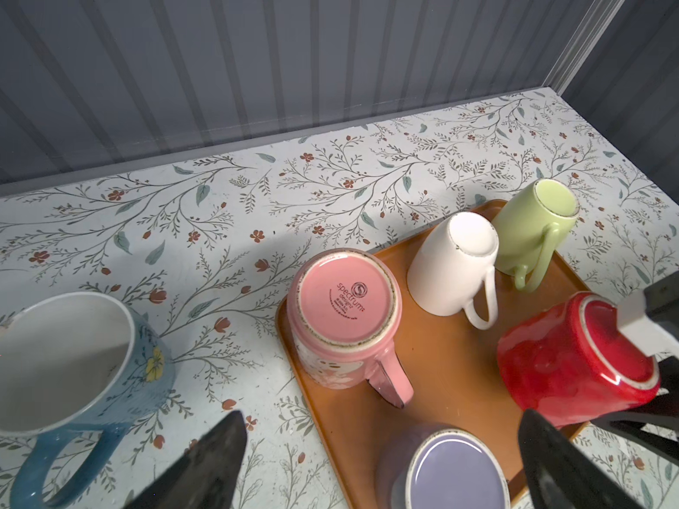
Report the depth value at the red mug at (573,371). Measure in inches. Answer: about 8.2 inches
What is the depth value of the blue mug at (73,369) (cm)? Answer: about 23.4 centimetres
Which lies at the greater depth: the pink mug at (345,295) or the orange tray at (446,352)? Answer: the orange tray
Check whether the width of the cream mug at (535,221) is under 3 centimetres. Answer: no
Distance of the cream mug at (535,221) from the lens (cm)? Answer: about 32.6 centimetres
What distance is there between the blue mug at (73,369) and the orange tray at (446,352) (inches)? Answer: about 13.2 inches
